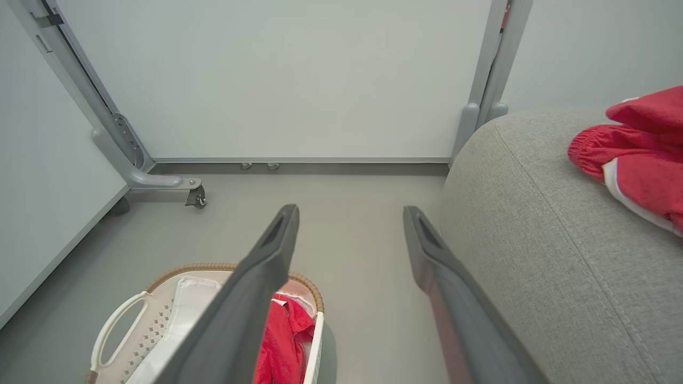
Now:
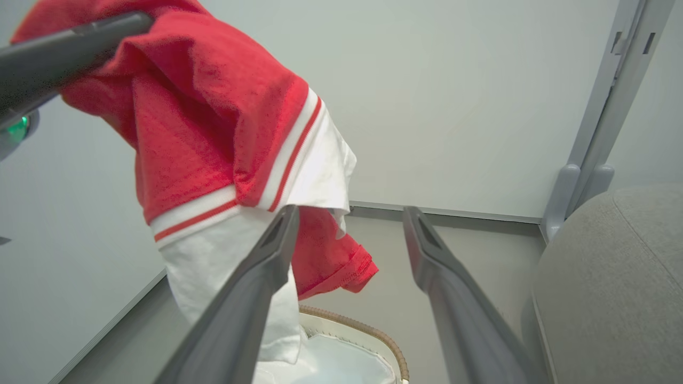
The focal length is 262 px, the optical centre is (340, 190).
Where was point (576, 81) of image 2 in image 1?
[471, 20]
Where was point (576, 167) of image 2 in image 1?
[476, 106]
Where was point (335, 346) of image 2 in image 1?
hidden
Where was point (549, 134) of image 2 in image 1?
[451, 75]
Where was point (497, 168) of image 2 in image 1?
[408, 111]
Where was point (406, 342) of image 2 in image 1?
[332, 283]
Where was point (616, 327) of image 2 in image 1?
[491, 233]
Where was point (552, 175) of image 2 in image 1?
[456, 116]
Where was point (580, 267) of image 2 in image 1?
[467, 188]
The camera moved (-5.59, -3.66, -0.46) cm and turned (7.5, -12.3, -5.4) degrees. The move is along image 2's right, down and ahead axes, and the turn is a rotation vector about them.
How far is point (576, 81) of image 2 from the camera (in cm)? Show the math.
In image 1: (471, 20)
Lens distortion: too large to triangulate
Depth ≈ 49.1 cm
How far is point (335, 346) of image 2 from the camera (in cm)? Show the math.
In image 1: hidden, so can't triangulate
Depth ≈ 44.7 cm
